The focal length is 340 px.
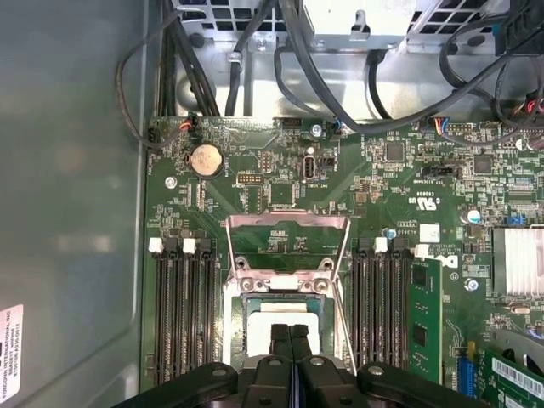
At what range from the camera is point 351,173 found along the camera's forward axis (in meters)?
0.22

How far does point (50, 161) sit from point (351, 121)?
0.499ft

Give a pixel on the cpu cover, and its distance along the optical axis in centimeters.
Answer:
(288, 223), 21.6 centimeters

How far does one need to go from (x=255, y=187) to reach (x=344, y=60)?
0.11m

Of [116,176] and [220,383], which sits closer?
[220,383]

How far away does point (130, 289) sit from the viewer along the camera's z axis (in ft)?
0.67

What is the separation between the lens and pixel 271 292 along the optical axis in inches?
8.31

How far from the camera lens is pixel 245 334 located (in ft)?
0.69

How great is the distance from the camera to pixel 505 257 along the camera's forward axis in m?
0.20

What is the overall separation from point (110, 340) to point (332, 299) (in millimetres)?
130

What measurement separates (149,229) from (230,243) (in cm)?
5.6

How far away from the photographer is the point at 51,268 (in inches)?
5.10

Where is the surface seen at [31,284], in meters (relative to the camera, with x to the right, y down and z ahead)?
(-0.085, 0.027, 0.119)

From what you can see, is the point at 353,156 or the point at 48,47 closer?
the point at 48,47

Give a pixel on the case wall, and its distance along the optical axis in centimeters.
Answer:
(69, 213), 14.0 centimeters

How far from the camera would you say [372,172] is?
8.65 inches

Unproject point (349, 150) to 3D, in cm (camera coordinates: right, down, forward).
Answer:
(5.2, -3.8, 22.1)

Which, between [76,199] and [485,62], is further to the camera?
[485,62]

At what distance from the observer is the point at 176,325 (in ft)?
0.70
